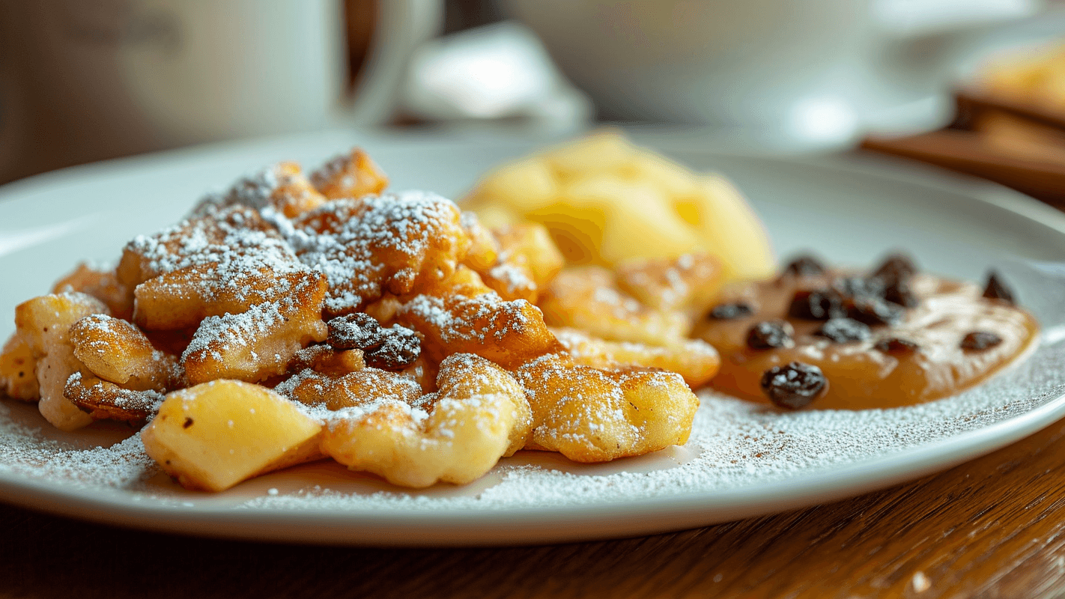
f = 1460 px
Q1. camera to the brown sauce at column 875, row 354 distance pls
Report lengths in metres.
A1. 0.324m

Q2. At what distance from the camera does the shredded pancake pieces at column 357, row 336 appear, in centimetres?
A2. 28.8cm

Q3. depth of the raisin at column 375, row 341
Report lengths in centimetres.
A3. 28.9cm

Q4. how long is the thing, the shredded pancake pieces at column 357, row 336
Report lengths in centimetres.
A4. 13.9cm

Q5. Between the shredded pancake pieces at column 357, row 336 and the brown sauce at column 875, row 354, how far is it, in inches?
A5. 4.6in

